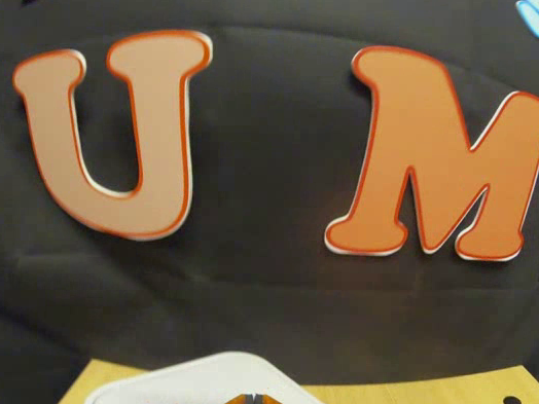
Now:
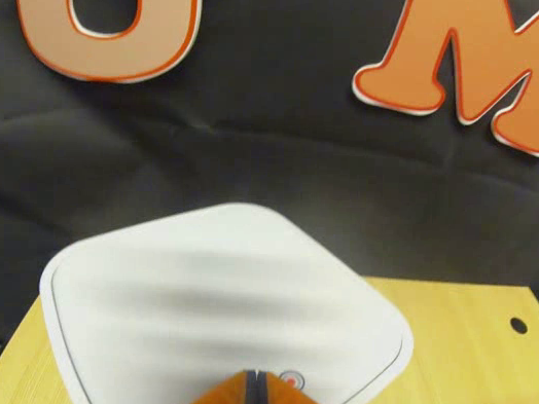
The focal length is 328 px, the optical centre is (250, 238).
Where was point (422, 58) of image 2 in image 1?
[384, 203]
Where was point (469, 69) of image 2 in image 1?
[428, 202]
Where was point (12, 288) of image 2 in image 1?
[33, 394]
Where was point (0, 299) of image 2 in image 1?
[20, 402]
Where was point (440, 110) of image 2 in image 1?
[405, 246]
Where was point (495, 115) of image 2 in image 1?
[457, 237]
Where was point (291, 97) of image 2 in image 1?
[274, 251]
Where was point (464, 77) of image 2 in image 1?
[424, 211]
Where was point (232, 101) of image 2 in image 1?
[225, 256]
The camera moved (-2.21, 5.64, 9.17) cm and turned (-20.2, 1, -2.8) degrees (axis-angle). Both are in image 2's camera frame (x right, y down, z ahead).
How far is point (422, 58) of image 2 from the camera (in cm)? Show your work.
Match in image 1: (384, 203)
Lens distortion: too large to triangulate
Depth by eye ≈ 31.4 cm
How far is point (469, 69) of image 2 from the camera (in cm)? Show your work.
Match in image 1: (428, 202)
Lens distortion: too large to triangulate
Depth by eye ≈ 30.8 cm
